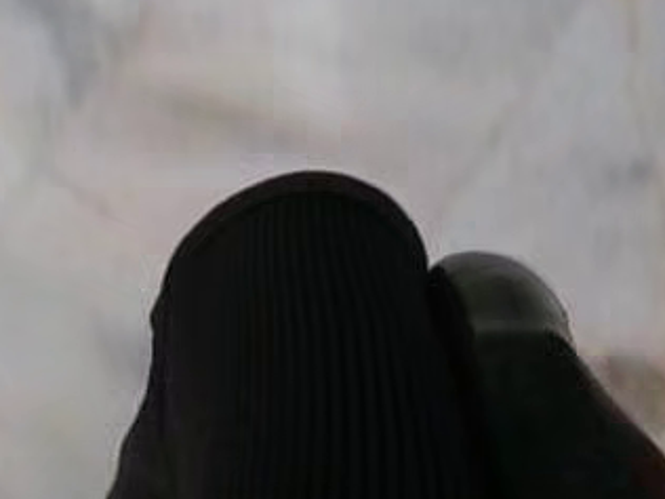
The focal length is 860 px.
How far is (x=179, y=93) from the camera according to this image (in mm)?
734

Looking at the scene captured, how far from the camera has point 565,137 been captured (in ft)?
2.450

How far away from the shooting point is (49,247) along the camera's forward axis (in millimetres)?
696

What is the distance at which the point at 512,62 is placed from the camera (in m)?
0.758

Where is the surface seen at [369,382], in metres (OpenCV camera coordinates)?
(0.003, 0.010, 0.064)

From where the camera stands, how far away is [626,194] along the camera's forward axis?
2.438 ft

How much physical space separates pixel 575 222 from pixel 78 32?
1.501ft

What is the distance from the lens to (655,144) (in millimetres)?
757

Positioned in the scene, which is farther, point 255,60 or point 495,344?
point 255,60

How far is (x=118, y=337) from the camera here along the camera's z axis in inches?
26.85

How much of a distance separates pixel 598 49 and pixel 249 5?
30.9 cm

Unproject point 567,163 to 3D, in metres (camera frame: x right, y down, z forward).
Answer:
(0.197, -0.073, 0.742)

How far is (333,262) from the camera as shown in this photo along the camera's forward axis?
7.2cm

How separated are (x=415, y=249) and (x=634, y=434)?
0.088 feet

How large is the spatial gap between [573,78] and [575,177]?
90mm

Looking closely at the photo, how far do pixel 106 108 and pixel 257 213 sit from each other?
2.242 ft

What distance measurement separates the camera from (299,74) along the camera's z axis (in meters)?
0.744

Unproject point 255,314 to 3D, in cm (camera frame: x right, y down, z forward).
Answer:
(-0.6, 0.5, 6.7)

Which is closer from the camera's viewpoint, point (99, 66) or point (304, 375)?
point (304, 375)
